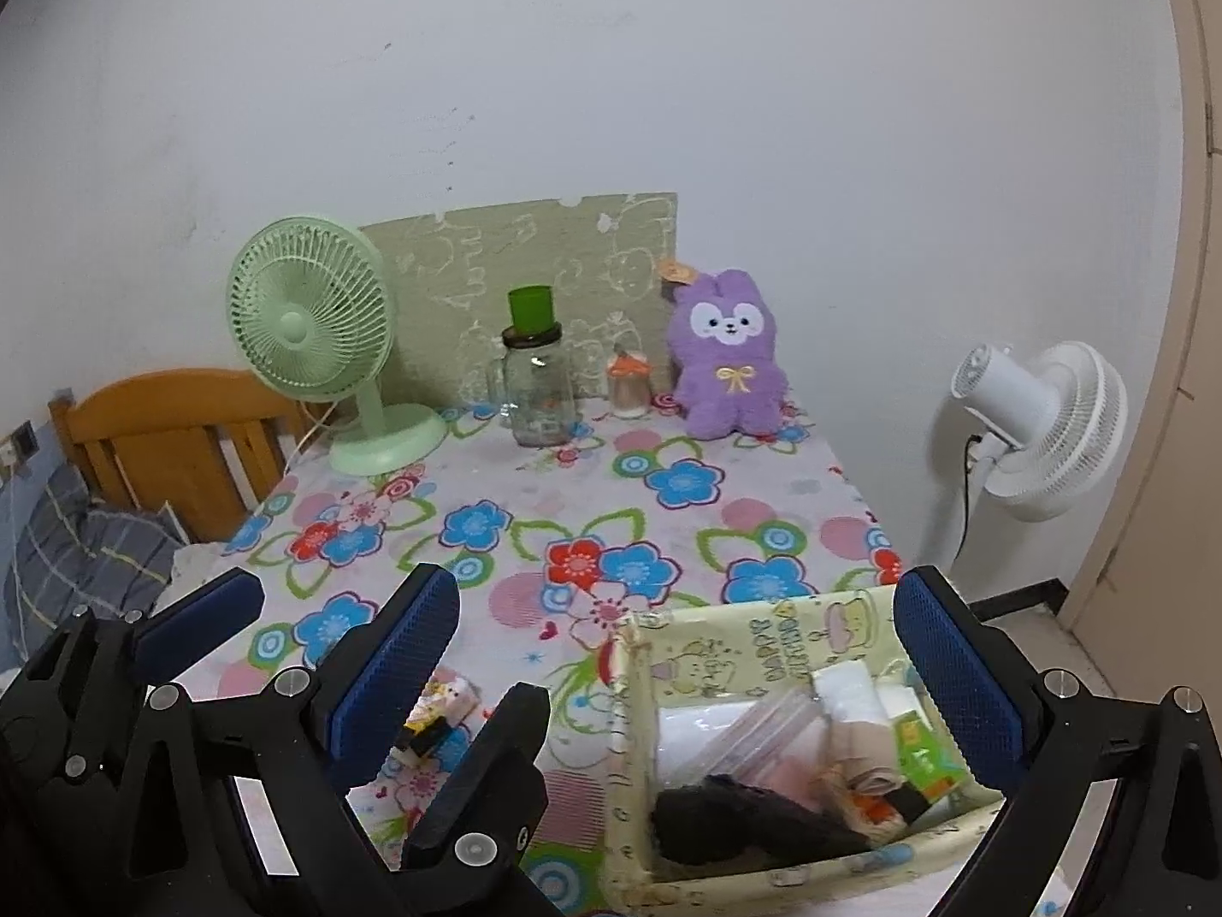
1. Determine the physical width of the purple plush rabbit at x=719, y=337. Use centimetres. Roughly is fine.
12 centimetres
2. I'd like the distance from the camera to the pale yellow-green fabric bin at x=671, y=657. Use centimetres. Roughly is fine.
27 centimetres
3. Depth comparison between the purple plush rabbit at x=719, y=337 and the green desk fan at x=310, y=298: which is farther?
The purple plush rabbit
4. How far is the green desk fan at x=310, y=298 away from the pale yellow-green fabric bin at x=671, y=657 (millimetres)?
469 millimetres
